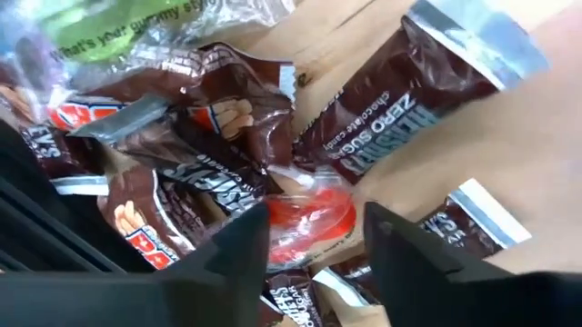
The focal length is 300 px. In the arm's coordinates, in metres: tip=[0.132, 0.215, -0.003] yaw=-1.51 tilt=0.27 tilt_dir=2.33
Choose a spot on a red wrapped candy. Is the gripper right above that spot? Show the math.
Red wrapped candy: pixel (309, 218)
Going straight down, the gripper lands at: (320, 217)
Gap right in the picture ≈ -0.003 m
Gap up in the picture ≈ 0.003 m
Picture right, in the arm's axes = (cos(yaw), sin(yaw)) = (cos(-1.51), sin(-1.51)) = (0.061, -0.998)
Picture up, in the arm's axes = (-sin(yaw), cos(yaw)) = (0.998, 0.061)
Move = gap right × picture right + gap up × picture up = -0.003 × (0.061, -0.998) + 0.003 × (0.998, 0.061) = (0.003, 0.003) m
Goal = tip + move = (0.132, 0.215) + (0.003, 0.003) = (0.135, 0.218) m
Distance to move = √(0.003² + 0.003²) = 0.004 m
Lined up (within 0.02 m)? 0.004 < 0.02, so yes
